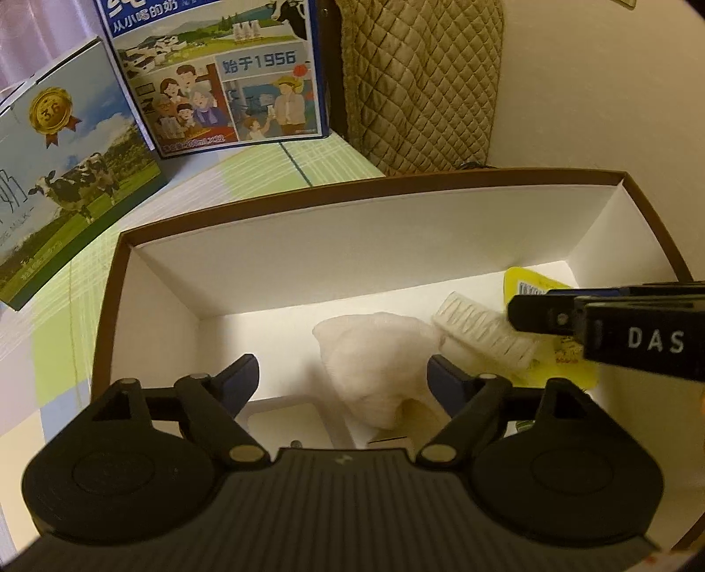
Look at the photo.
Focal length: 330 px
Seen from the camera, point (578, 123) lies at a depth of 473 millimetres.
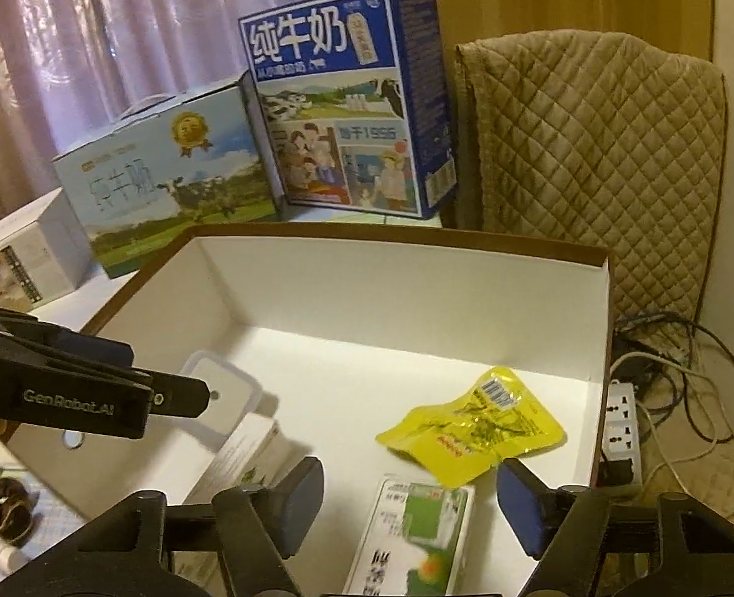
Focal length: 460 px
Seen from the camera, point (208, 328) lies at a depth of 431 millimetres.
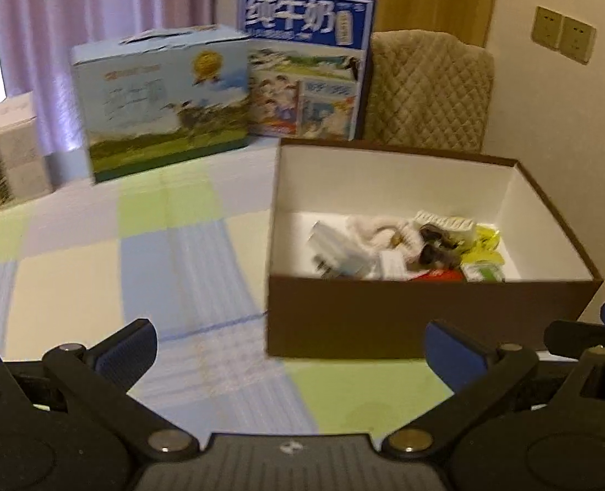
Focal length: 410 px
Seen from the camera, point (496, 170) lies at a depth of 532 millimetres.
